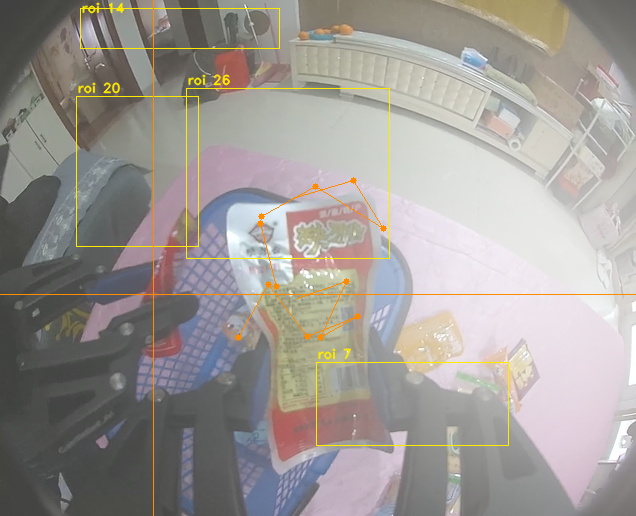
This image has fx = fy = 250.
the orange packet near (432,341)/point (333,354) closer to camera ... point (333,354)
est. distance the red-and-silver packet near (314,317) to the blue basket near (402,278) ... 3 inches
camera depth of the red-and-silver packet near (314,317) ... 4 inches
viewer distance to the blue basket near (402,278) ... 6 inches
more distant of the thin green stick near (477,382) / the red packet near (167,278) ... the thin green stick
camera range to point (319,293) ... 4 inches
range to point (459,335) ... 9 inches
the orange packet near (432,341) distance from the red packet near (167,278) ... 10 inches
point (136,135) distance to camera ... 45 inches
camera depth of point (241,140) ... 40 inches
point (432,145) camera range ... 38 inches
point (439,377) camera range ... 9 inches
